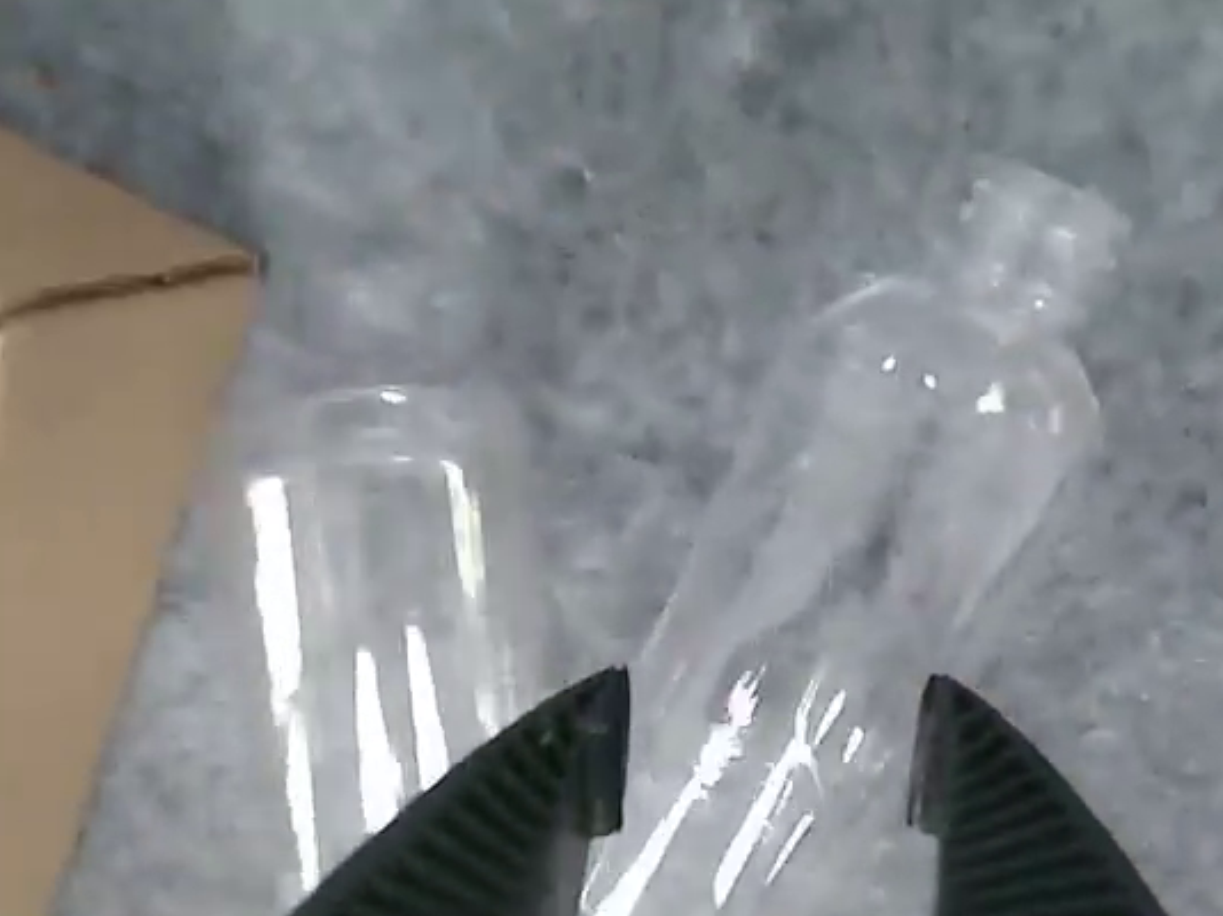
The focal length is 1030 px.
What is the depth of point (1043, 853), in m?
0.10
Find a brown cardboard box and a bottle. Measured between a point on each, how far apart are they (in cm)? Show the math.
Brown cardboard box: at (115, 303), depth ≈ 12.9 cm
Bottle: at (926, 422), depth ≈ 15.5 cm
Offset across the image ≈ 10.6 cm
Depth offset = 15.5 - 12.9 = 2.6 cm
Straight-line distance = √(offset across the image² + depth offset²) = √(10.6² + 2.6²) = 10.9 cm
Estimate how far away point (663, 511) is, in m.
0.16
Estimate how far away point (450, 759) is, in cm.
18.4
